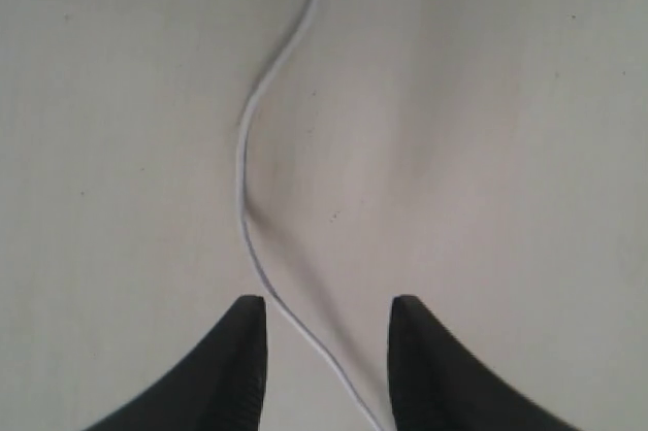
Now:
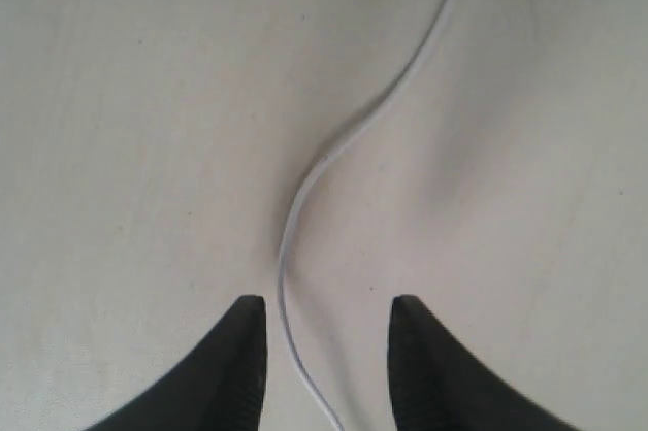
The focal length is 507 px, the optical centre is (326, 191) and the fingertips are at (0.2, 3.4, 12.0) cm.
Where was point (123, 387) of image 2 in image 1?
[111, 353]
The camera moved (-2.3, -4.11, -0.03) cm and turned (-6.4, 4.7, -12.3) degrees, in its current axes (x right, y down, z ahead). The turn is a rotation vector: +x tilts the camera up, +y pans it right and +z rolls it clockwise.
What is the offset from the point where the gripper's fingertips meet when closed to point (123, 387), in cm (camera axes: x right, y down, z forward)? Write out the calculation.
Match in image 1: (111, 353)
Lens distortion: small
Corrected for the turn = (111, 353) rotated by (6.4, -4.7, 12.3) degrees = (42, 244)
Parallax in y = 244 - 387 = -143 px
Pixels from centre = 244 - 191 = 53 px
Depth = (focal length · move down - pixels from centre · move ahead) / parallax = (507 · (-4.11) - 53 · (-0.03)) / (-143) = (-2083.77 - (-1.59)) / (-143) = -2082.18 / (-143) = 14.6 cm
Right of the camera ≈ -5.7 cm
Down from the camera ≈ 5.5 cm
Offset = (right, down, depth) - fingertips = (-5.7, 5.5, 14.6) - (0.2, 3.4, 12.0) = (-5.9, 2.1, 2.6) cm
Between the fingers? no
